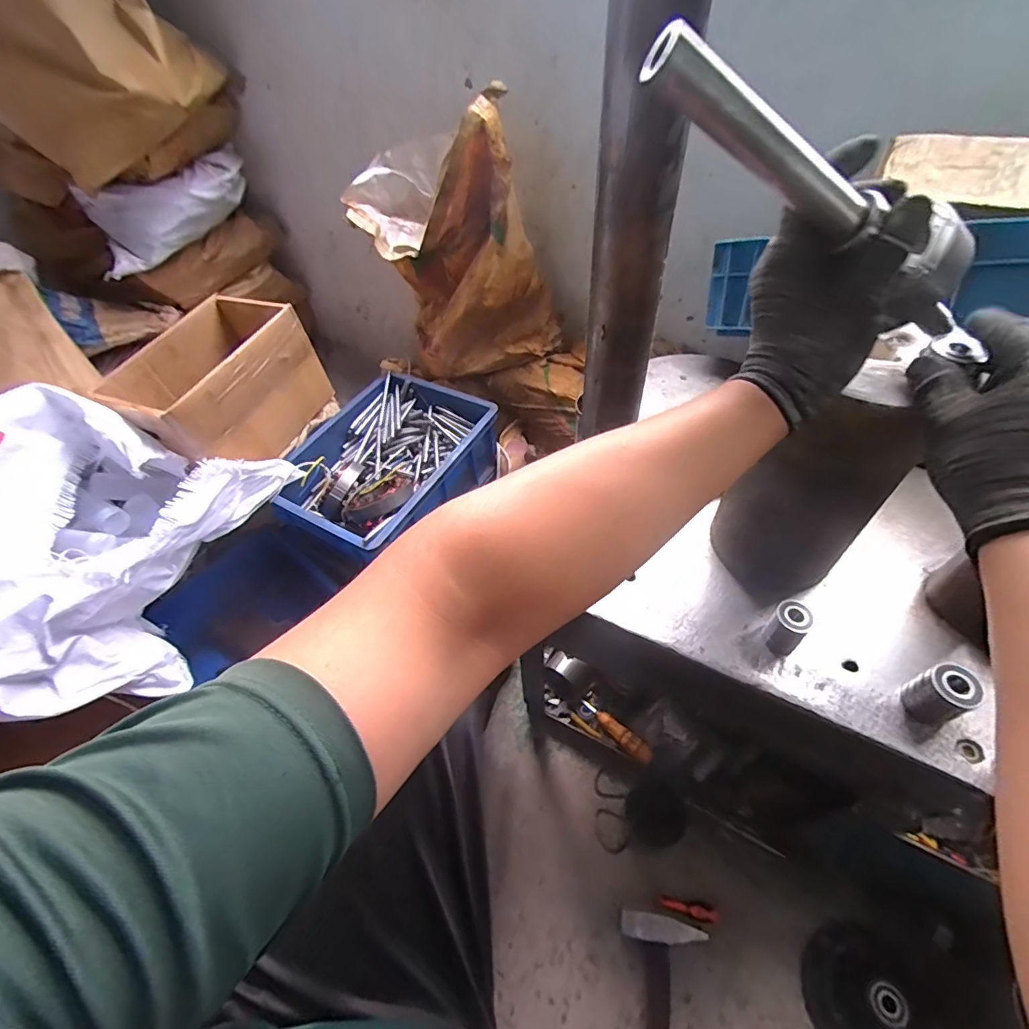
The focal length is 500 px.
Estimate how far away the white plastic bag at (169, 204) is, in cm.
116.3
